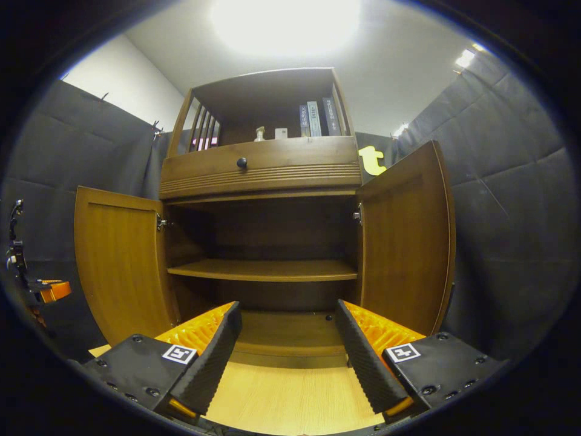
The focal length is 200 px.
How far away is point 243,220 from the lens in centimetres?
34.0

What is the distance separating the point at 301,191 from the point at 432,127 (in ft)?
1.441

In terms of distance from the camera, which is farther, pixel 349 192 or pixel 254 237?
pixel 254 237

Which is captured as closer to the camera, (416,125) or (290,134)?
(290,134)

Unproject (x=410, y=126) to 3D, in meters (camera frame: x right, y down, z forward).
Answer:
(0.370, -0.323, 0.454)

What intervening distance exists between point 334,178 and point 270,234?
18.8 centimetres

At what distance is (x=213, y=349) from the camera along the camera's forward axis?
0.066 meters

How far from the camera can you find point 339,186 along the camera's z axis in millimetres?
184

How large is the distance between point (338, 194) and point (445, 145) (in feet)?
1.180

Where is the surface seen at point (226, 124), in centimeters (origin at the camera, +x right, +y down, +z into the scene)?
(-13.1, -21.9, 34.3)

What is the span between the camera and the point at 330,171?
181mm

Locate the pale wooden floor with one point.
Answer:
[287, 399]

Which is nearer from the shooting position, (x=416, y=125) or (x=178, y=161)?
(x=178, y=161)

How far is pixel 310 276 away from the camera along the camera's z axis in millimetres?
189

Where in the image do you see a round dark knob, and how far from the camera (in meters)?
[242,162], 0.181 meters

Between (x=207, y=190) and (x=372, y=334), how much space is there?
0.205 meters

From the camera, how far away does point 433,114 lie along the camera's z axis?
31.8 cm

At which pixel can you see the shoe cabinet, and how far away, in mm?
(262,242), 337 mm

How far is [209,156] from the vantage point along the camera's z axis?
20.1 cm

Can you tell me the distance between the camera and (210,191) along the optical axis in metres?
0.195
